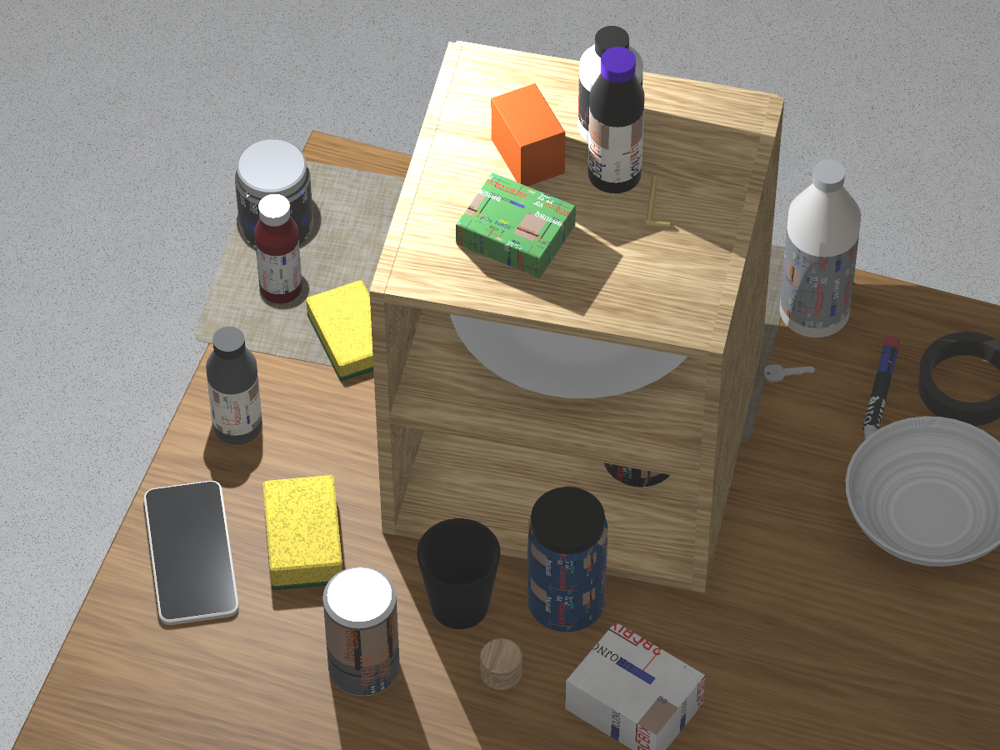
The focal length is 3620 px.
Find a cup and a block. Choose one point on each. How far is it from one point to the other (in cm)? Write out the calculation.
Cup: pixel (458, 570), depth ≈ 338.9 cm
Block: pixel (527, 135), depth ≈ 317.6 cm
Gap across the image ≈ 39.8 cm
Depth gap = 338.9 − 317.6 = 21.3 cm
Total distance = √(gap across the image² + depth gap²) = √(39.8² + 21.3²) = 45.1 cm
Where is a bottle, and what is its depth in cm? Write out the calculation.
Position in the image: (616, 123)
Edge pixels: (589, 119), (643, 121)
Span in pixels = √((643 − 589)² + (121 − 119)²) = 54 px
Actual span ≈ 4.6 cm
Depth = focal length × actual span / span in pixels = 3620 × 4.6 / 54 = 308.4 cm
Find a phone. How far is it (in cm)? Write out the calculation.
Position in the image: (191, 552)
Edge pixels: (152, 558), (229, 547)
Span in pixels = √((229 − 152)² + (558 − 547)²) = 78 px
Actual span ≈ 7.4 cm
Depth = focal length × actual span / span in pixels = 3620 × 7.4 / 78 = 343.4 cm
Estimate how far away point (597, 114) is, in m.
3.136
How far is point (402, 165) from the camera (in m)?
3.715
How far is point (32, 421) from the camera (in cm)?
432.2
